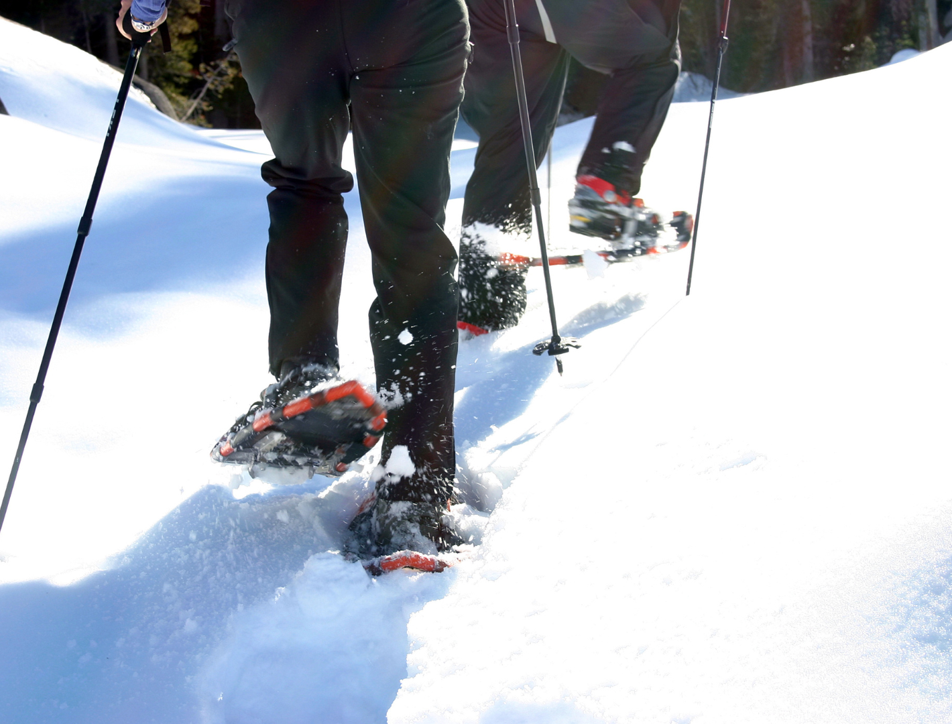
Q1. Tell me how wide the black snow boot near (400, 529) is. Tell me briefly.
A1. Roughly 0.4 feet.

